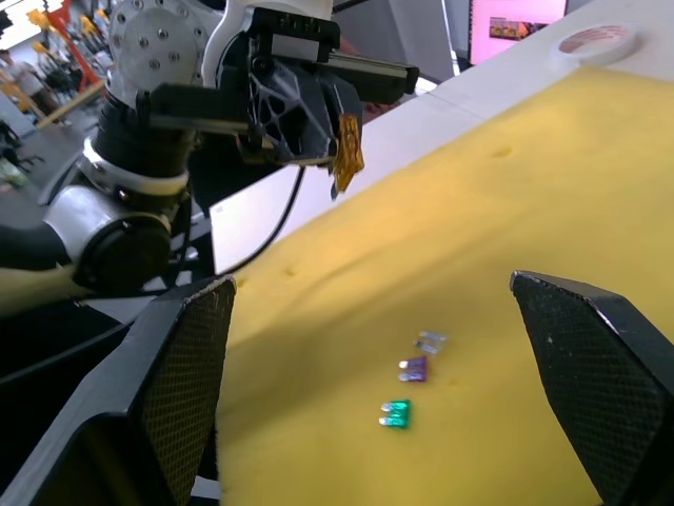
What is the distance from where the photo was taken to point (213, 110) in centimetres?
16.5

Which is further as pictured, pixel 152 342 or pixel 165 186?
pixel 165 186

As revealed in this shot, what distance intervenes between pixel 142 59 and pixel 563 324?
0.813 feet

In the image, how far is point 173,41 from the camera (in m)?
0.23

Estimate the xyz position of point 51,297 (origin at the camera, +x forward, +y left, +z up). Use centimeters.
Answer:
(27.8, 19.9, -3.1)

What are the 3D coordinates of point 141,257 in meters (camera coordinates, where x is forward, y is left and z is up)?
(0.280, 0.137, -0.004)

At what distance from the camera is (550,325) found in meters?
0.09

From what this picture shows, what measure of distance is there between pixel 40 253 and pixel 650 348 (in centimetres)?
31.6

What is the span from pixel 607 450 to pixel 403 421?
0.20 meters

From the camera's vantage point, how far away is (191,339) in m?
0.07

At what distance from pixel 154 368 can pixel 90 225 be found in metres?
0.24

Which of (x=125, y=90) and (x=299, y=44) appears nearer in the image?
(x=299, y=44)

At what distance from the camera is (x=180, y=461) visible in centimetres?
6.8

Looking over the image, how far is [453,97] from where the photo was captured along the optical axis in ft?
2.06

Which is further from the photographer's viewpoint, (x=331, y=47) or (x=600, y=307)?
(x=331, y=47)

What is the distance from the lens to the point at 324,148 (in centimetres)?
12.0

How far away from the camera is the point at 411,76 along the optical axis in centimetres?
19.8

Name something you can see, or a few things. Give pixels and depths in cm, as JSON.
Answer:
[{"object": "tan fuse", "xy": [349, 146], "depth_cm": 12.0}]
